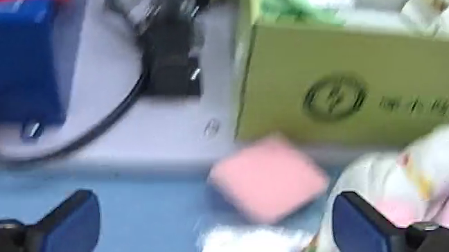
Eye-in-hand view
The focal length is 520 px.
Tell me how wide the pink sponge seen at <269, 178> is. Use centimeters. About 4.4 cm.
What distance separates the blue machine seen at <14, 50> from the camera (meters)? The camera is 0.252 m from the blue machine seen at <14, 50>.
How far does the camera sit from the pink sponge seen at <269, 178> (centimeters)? Somewhere near 27.1 cm.
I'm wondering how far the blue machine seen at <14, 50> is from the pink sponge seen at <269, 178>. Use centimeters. roughly 15.0 cm
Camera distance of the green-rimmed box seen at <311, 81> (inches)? Close to 10.6 in.
